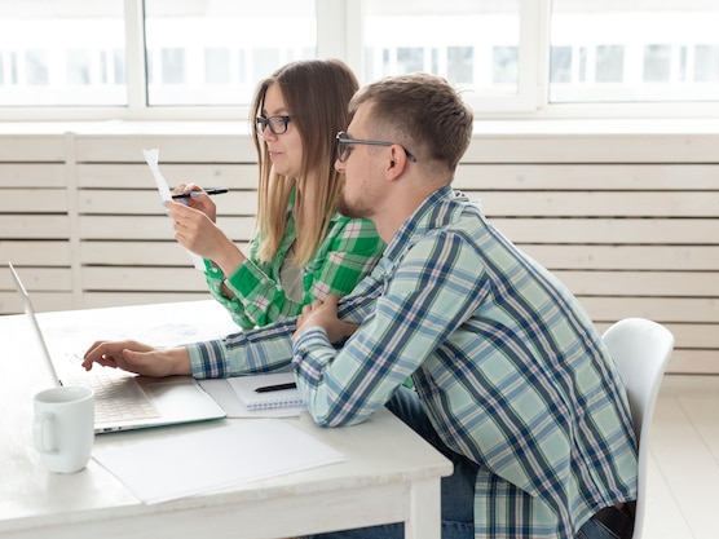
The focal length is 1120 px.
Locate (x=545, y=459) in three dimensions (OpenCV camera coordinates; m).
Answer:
(0.28, 0.29, 1.68)

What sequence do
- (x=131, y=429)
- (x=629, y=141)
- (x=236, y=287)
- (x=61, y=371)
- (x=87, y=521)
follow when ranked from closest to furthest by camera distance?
(x=87, y=521)
(x=131, y=429)
(x=61, y=371)
(x=236, y=287)
(x=629, y=141)

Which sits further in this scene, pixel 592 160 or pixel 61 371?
pixel 592 160

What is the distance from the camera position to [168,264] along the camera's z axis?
13.3 feet

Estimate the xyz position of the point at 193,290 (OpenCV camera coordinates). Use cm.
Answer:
(-61, 8, 407)

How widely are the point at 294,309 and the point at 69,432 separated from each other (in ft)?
2.96

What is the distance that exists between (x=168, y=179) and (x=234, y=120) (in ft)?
1.68

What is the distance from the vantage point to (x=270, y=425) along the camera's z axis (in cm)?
161

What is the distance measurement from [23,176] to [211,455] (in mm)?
2786

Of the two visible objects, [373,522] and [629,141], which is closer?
[373,522]

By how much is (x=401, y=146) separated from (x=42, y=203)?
2.56m

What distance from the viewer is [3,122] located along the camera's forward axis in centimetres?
446

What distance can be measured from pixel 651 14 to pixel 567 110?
474 mm

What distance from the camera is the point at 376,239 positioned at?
7.01 feet

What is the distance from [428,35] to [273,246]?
215 centimetres

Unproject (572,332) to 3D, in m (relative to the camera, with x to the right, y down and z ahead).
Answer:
(0.33, 0.10, 1.73)

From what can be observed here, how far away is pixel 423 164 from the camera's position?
5.91 feet

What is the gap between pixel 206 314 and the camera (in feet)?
7.52

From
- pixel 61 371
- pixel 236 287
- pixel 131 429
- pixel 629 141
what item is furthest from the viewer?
pixel 629 141

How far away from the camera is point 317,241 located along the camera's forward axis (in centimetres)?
227

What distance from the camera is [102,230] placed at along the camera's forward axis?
403 centimetres

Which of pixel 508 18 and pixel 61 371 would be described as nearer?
pixel 61 371

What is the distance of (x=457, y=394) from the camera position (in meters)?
1.69
